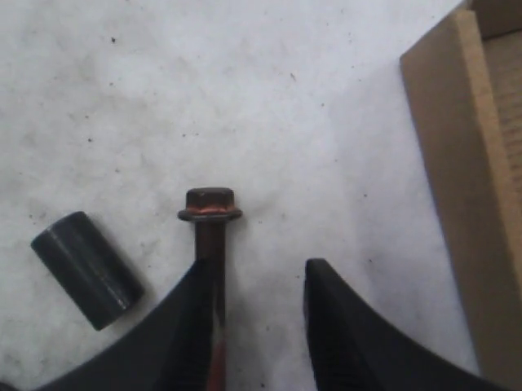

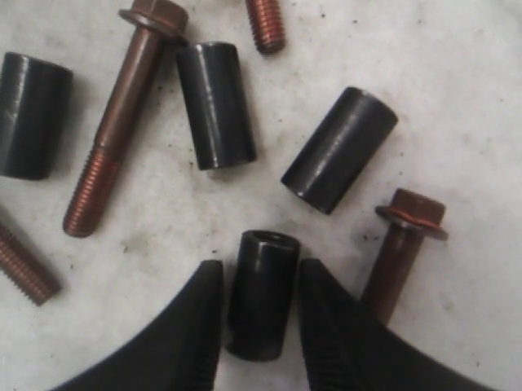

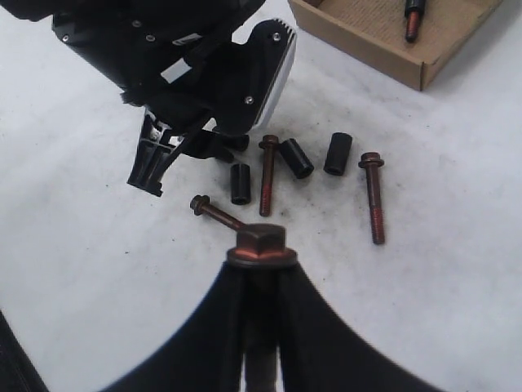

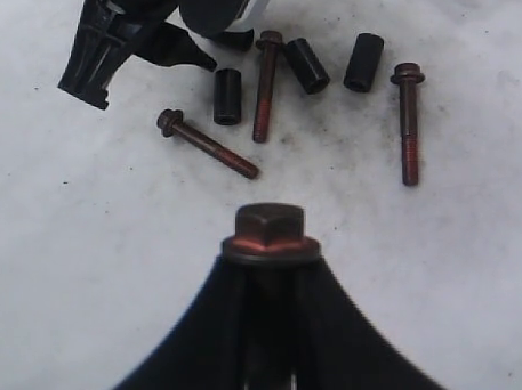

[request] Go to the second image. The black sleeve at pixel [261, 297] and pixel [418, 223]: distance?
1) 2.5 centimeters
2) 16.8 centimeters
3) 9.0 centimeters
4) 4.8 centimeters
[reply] 4
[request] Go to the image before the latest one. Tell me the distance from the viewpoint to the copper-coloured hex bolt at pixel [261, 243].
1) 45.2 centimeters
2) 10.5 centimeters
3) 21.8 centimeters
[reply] 2
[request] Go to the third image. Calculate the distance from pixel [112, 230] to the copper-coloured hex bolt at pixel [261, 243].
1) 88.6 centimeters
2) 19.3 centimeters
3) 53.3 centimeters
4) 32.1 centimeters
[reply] 4
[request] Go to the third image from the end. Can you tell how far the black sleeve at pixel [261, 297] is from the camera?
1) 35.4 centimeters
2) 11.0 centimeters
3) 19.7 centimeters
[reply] 2
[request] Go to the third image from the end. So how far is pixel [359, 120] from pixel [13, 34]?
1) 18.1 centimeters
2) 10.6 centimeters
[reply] 2
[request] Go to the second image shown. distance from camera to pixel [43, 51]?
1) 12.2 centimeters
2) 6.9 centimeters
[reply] 1
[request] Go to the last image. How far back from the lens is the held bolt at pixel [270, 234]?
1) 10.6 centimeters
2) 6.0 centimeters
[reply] 1
